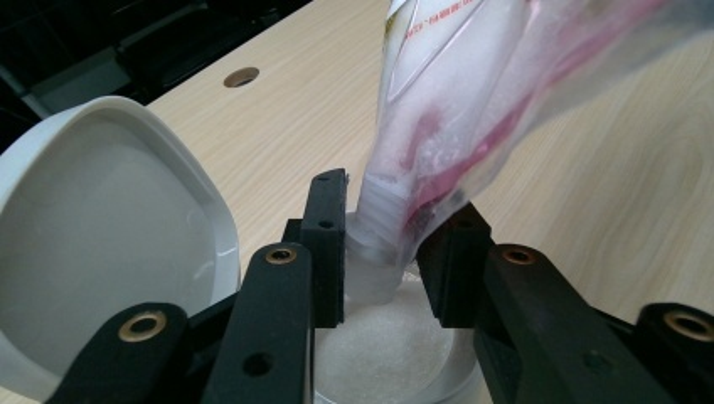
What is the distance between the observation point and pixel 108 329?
58mm

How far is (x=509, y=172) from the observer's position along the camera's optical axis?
0.921 feet

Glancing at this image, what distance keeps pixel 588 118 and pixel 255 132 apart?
31.1 centimetres

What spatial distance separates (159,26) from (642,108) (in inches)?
58.75

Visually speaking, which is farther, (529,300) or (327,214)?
(327,214)

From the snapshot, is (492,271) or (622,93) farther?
(622,93)

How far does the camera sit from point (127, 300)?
0.318 feet

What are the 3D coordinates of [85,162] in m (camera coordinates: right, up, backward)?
(-0.068, 0.010, -0.091)

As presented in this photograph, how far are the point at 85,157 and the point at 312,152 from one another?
0.847 ft

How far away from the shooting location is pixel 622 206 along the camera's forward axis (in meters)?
0.24

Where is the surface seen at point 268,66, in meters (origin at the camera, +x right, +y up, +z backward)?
(-0.118, 0.181, -0.484)

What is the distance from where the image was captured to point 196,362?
0.06 m

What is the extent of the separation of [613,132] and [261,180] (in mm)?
295

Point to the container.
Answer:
[379, 357]

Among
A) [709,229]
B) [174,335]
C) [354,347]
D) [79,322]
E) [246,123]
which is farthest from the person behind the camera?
[246,123]

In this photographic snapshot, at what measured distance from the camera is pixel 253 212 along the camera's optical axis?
0.31 meters

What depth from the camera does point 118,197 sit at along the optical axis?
10.1 centimetres

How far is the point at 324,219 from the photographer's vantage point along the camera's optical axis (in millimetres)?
85
